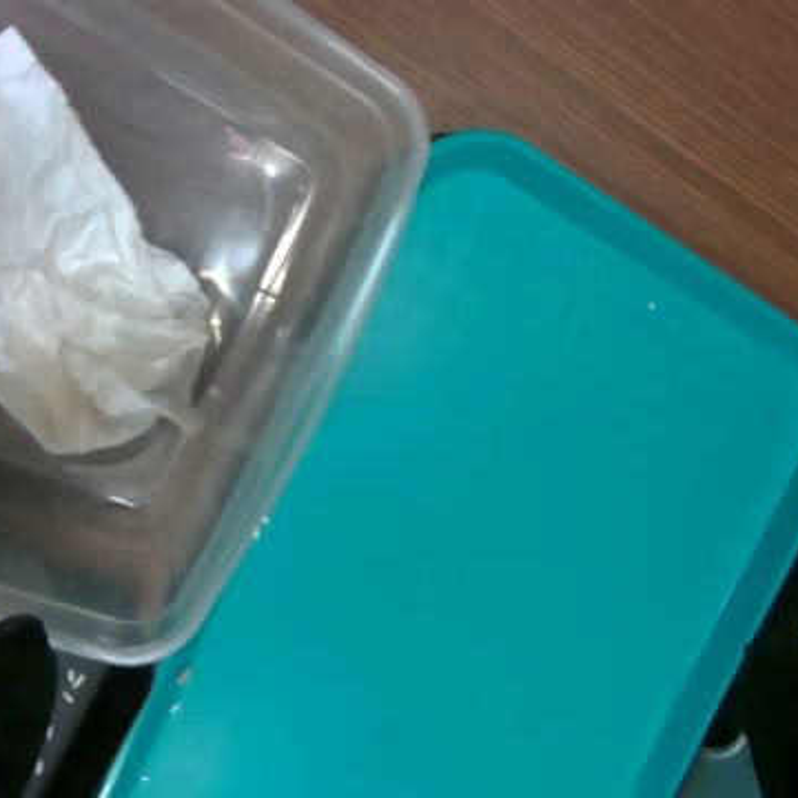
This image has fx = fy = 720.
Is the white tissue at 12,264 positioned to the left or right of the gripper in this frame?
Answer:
Aligning the TCP with the white tissue at 12,264 requires a shift to the left.
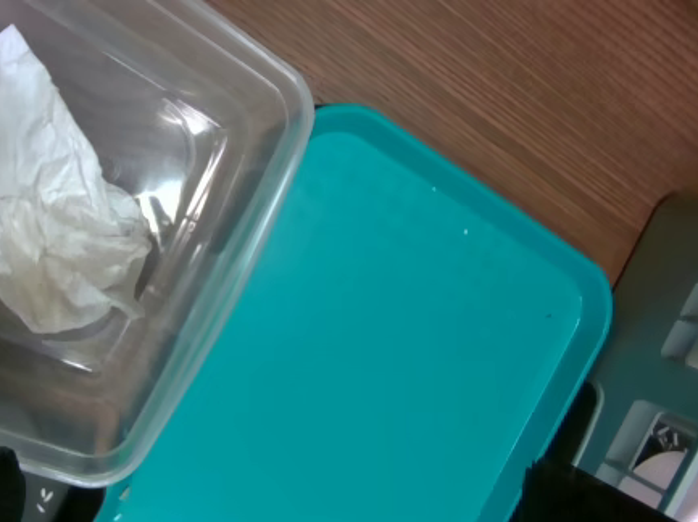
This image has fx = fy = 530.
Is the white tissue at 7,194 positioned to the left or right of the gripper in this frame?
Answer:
Aligning the TCP with the white tissue at 7,194 requires a shift to the left.
